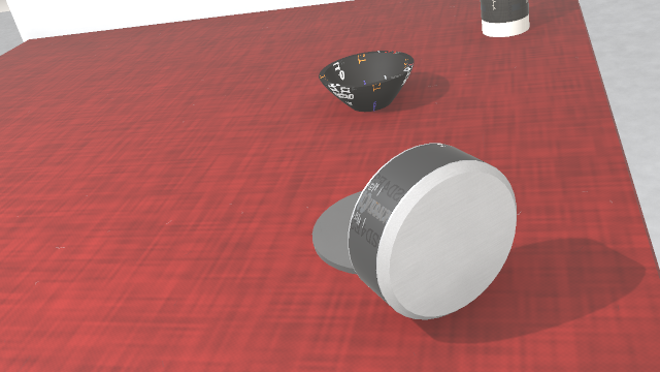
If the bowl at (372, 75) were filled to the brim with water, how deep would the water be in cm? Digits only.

3

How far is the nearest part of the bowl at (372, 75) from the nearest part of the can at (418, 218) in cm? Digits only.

21

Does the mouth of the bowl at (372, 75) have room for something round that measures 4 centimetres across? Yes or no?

yes

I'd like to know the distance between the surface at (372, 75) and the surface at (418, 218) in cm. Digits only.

33

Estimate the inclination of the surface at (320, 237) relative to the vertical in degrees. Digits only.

90

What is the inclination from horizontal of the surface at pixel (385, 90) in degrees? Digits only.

57

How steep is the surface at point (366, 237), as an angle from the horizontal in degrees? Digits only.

67

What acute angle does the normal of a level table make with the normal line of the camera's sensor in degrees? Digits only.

61

